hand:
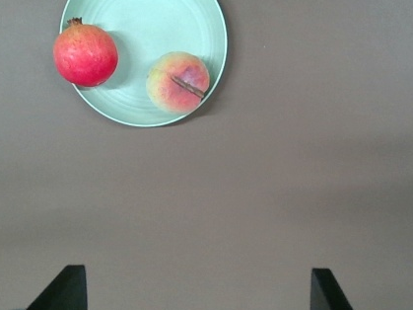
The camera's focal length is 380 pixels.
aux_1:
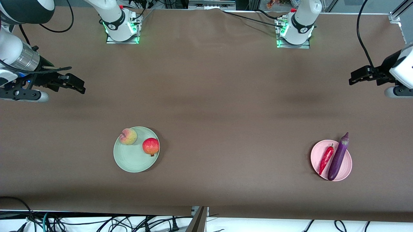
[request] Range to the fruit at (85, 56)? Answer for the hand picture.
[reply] 47.1 cm
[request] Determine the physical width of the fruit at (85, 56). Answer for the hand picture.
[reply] 7.7 cm
